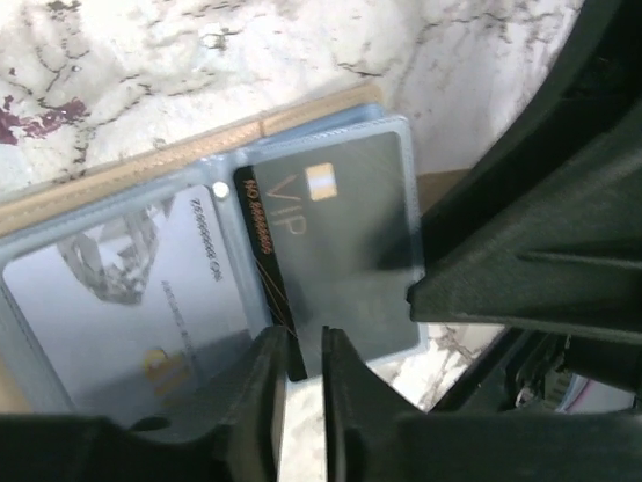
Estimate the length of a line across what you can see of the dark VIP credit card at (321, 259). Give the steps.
True span ≈ 5.4 cm
Edge pixels: (261, 275), (412, 237)
Span in the image = √((412 - 261)² + (275 - 237)²) = 156 px
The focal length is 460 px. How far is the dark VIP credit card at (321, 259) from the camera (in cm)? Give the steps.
Distance from the camera = focal length × true span / span in the image = 460 × 5.4 / 156 = 15.9 cm
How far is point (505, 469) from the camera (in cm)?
3.1
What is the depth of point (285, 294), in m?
0.154
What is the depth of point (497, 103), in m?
0.243
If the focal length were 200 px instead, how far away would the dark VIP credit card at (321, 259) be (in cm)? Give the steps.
Distance from the camera = focal length × true span / span in the image = 200 × 5.4 / 156 = 6.9 cm
